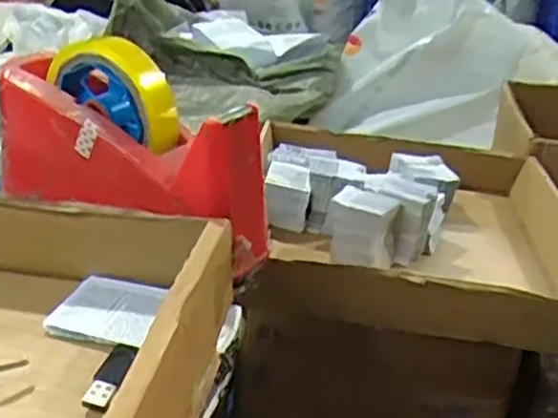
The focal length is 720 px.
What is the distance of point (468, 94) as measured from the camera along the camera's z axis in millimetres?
1364

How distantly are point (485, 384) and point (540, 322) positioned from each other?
0.520 feet

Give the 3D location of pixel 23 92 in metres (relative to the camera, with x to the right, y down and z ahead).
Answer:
(-0.164, -0.075, 0.460)

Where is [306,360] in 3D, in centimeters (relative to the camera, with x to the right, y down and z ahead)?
(3.0, 16.7, 80.1)

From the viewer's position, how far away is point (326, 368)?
801 millimetres

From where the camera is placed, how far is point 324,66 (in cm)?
133.6

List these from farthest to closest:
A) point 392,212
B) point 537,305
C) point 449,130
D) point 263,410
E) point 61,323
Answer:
point 449,130 > point 263,410 > point 392,212 > point 537,305 > point 61,323

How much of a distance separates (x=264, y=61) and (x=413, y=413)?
92.5 cm

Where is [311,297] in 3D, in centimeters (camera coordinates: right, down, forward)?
(3.0, 8.1, 66.1)

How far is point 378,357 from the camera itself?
30.31 inches

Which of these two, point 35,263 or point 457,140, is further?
point 457,140

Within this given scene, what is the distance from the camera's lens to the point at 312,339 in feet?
2.56

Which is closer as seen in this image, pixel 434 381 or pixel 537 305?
pixel 537 305

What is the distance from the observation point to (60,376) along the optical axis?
36.7cm

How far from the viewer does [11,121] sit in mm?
478

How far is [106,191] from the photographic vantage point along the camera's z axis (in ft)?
1.50

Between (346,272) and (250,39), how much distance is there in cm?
95.1

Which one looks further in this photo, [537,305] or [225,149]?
[537,305]

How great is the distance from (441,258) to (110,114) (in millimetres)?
460

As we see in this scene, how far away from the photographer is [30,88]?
461 millimetres

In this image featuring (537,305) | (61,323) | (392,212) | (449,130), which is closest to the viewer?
(61,323)

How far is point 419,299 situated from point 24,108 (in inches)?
14.47

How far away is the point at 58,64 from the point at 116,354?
20.2 centimetres
